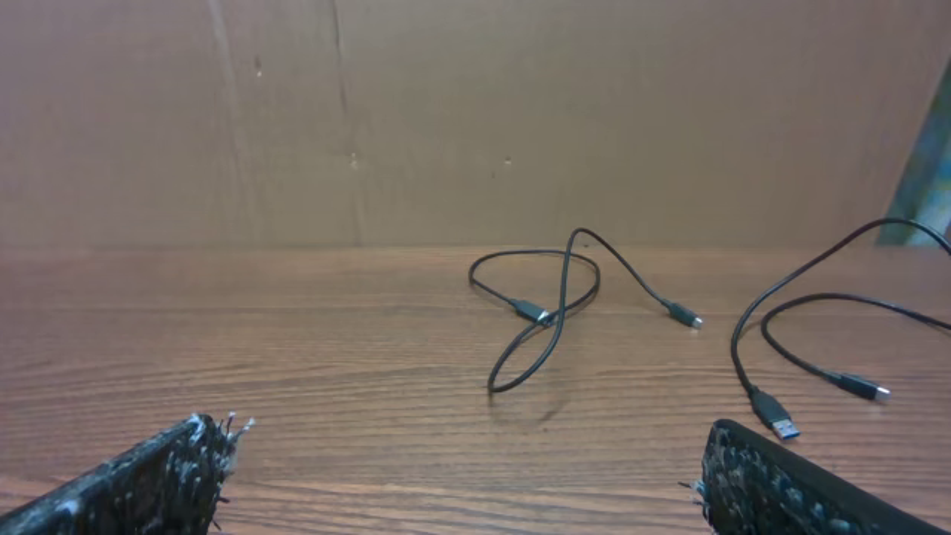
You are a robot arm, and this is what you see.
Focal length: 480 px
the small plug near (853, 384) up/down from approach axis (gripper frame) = down: 16.5 centimetres
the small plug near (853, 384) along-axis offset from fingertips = 22.8 centimetres
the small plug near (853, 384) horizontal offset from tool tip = right: 29.4 centimetres
